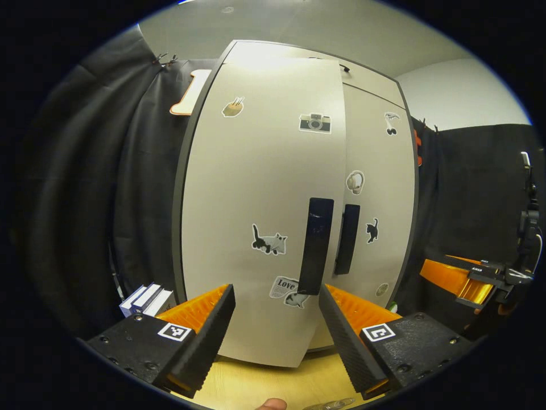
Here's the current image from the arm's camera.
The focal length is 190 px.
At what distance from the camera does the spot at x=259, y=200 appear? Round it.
~24 cm.
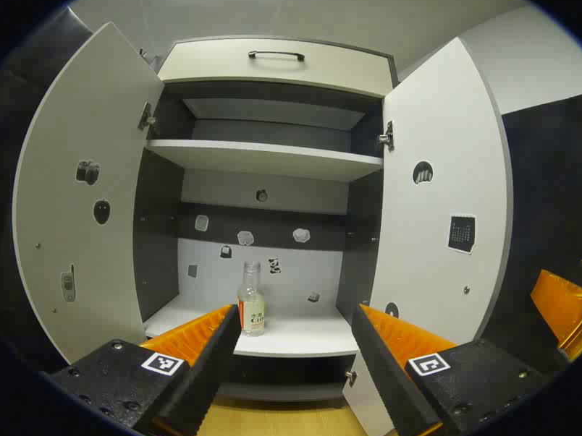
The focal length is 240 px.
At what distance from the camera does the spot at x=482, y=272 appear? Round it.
~15 cm.
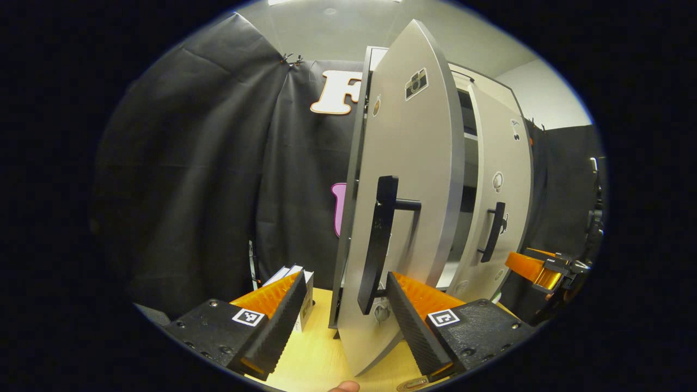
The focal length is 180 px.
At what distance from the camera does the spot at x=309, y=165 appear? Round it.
~69 cm.
